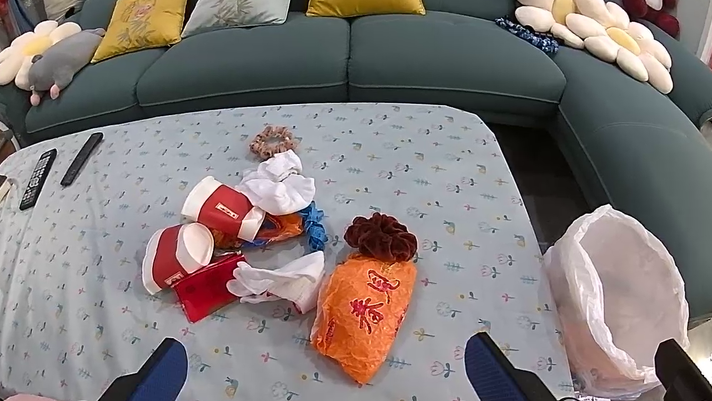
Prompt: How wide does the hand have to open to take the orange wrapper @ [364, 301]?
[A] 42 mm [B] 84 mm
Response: B

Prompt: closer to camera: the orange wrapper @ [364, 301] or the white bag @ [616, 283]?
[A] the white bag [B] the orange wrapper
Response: B

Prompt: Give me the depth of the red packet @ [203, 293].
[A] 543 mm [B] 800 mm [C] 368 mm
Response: C

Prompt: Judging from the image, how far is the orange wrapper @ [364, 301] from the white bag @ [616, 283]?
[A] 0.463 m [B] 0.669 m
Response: A

